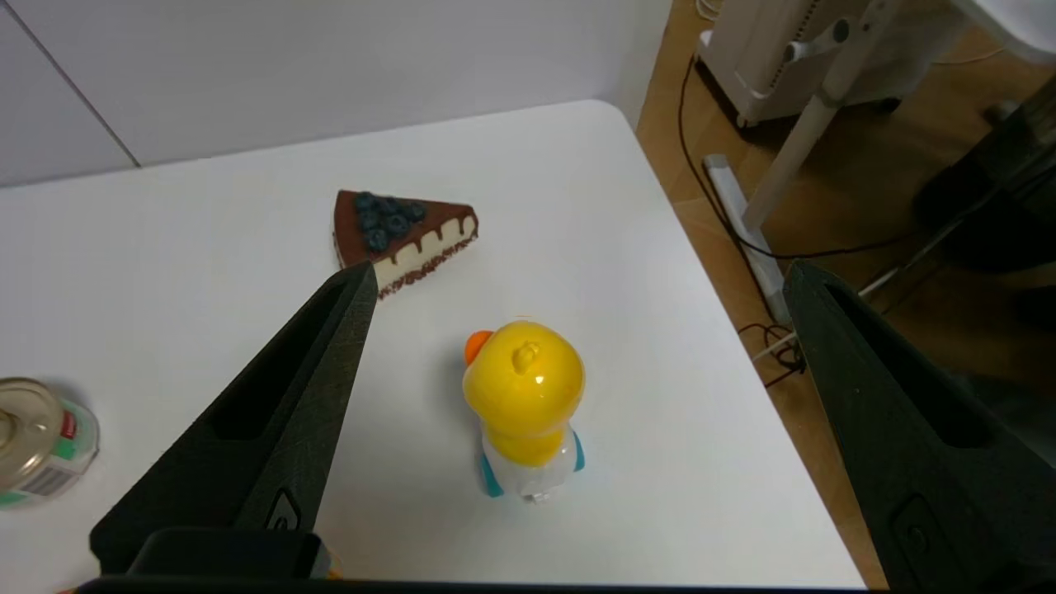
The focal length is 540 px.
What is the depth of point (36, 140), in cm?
37.6
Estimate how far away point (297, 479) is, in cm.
7.7
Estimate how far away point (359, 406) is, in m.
0.335
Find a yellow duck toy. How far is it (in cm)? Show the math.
Pixel: (525, 376)
Endpoints: (473, 410), (573, 411)
Span in pixels = √((573 - 473)² + (411 - 410)²) = 100 px
Actual span ≈ 4.4 cm
Distance = focal length × actual span / span in pixels = 540 × 4.4 / 100 = 23.8 cm
